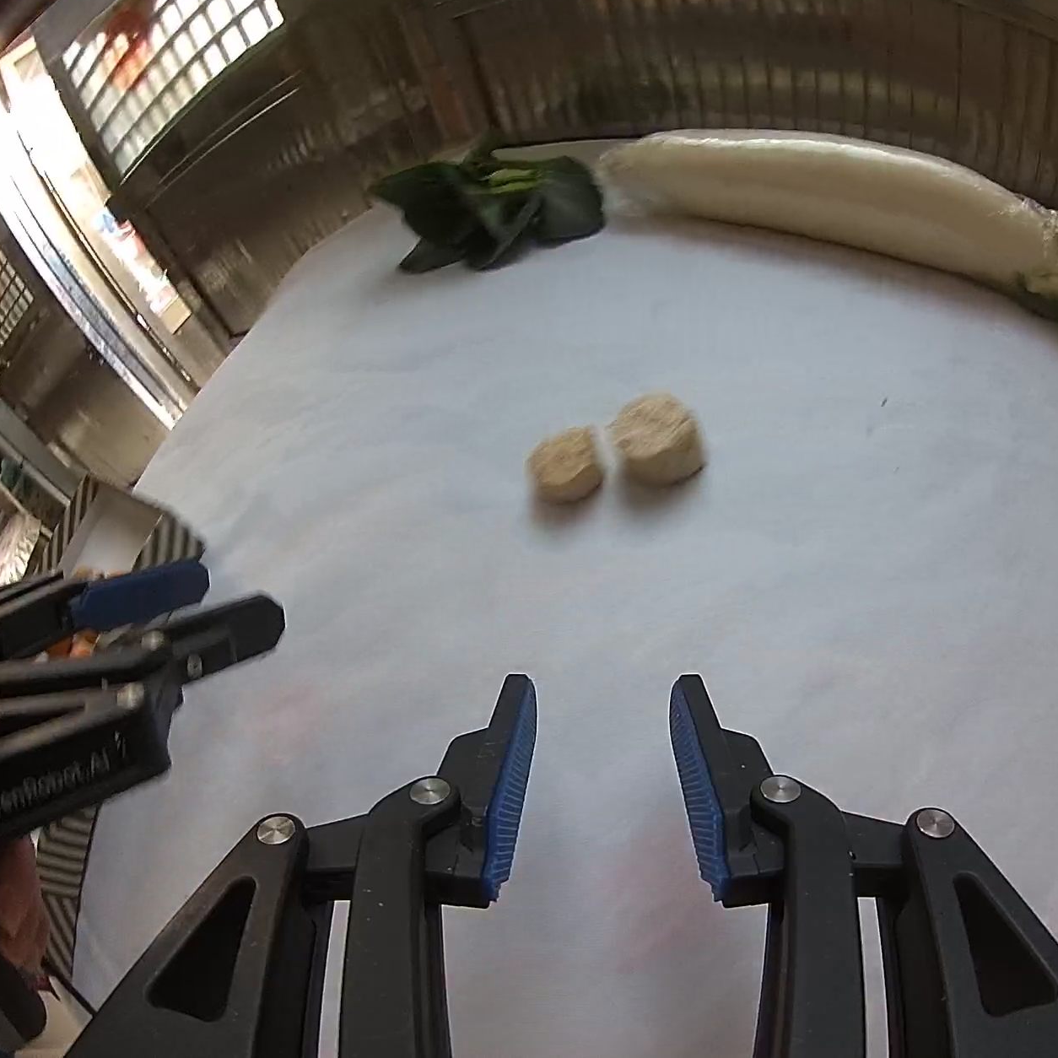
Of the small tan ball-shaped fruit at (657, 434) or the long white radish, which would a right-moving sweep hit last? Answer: the long white radish
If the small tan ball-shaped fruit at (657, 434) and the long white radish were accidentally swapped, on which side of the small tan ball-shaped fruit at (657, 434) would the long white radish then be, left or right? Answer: left
